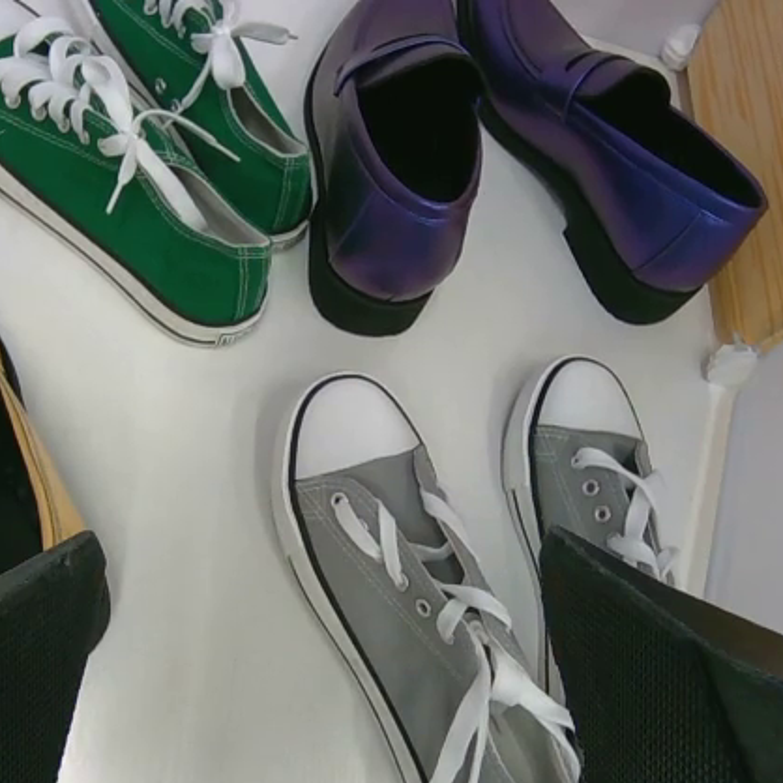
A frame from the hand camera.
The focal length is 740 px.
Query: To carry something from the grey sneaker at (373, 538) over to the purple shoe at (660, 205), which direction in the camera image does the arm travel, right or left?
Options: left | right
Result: right
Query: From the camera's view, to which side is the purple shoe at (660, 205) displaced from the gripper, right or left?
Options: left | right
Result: right
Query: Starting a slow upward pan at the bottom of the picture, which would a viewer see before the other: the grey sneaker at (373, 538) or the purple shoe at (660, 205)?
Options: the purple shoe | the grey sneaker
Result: the grey sneaker
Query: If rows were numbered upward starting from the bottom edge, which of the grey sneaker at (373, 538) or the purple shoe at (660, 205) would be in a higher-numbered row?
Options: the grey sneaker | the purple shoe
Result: the purple shoe
